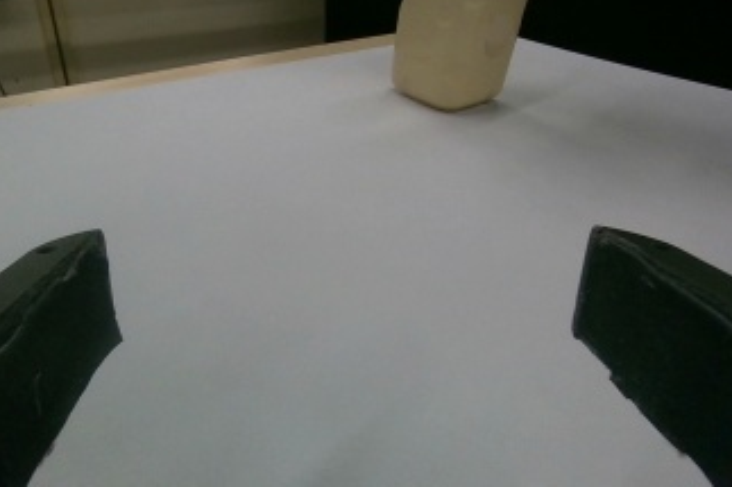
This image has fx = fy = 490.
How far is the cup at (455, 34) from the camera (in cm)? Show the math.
Actual size ≈ 9.7 cm
Opposite edges: (397, 25), (513, 44)
Size in the image = √((513 - 397)² + (44 - 25)²) = 118 px
Depth = focal length × actual size / size in the image = 490 × 9.7 / 118 = 40.3 cm
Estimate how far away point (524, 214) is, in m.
0.293
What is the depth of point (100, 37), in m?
1.432
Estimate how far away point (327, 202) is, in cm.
29.3
